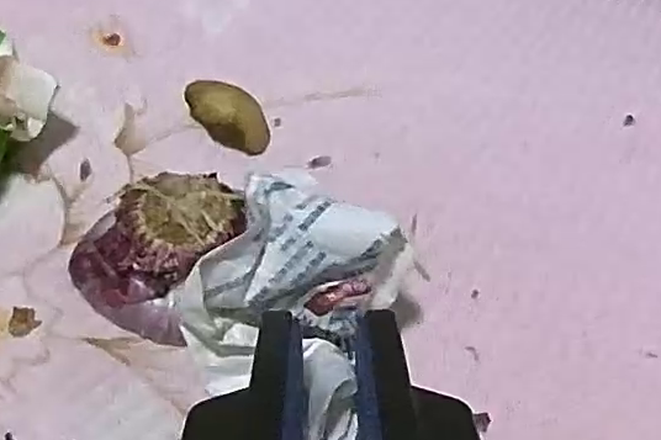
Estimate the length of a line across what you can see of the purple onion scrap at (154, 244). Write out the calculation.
True size: about 3.4 cm
Edges: (112, 322), (194, 174)
Apparent size = sqrt((194 - 112)^2 + (322 - 174)^2) = 169 px
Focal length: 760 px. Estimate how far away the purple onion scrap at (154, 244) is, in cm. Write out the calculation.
Distance = focal length * true size / apparent size = 760 * 3.4 / 169 = 15.3 cm
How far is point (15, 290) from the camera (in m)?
0.141
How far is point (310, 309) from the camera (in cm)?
12.7
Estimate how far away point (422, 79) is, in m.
0.196
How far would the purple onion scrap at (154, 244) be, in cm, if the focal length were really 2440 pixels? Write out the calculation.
Distance = focal length * true size / apparent size = 2440 * 3.4 / 169 = 49.1 cm
